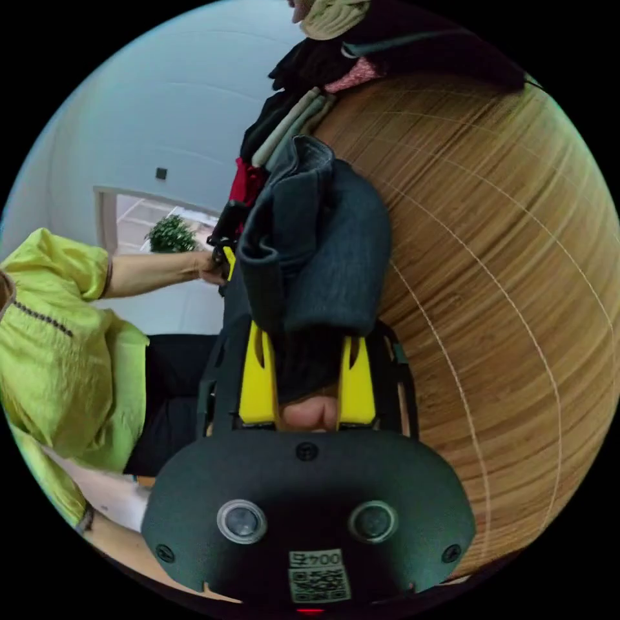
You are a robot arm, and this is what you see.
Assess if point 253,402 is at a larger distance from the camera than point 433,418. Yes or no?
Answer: no
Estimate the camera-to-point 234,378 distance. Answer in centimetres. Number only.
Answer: 7.1
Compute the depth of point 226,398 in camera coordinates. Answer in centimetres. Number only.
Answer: 6.4
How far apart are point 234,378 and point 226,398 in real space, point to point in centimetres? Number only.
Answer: 1.0
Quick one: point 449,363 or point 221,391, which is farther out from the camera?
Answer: point 449,363
